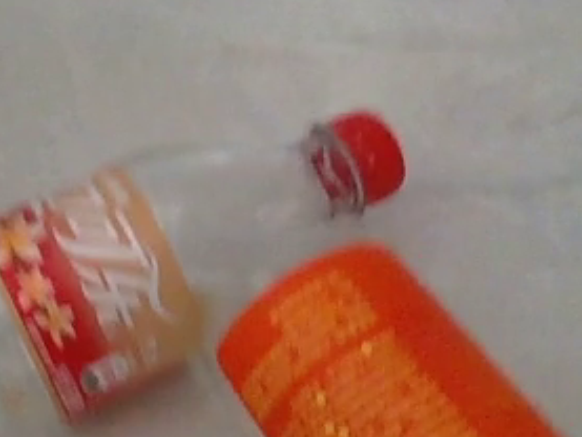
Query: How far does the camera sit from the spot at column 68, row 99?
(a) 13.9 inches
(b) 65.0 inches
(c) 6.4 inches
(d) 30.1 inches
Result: a
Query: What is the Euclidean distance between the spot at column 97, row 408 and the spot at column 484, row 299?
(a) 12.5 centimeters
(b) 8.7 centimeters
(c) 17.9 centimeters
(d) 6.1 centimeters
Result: a
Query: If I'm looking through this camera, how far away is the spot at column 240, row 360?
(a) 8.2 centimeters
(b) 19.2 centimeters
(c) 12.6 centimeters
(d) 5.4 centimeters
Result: b
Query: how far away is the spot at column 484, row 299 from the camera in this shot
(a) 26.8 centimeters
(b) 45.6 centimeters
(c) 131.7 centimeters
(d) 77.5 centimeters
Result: a
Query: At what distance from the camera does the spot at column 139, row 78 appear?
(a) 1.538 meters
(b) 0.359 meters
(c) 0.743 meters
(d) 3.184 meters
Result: b
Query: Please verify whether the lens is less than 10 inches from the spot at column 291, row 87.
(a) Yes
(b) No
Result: b
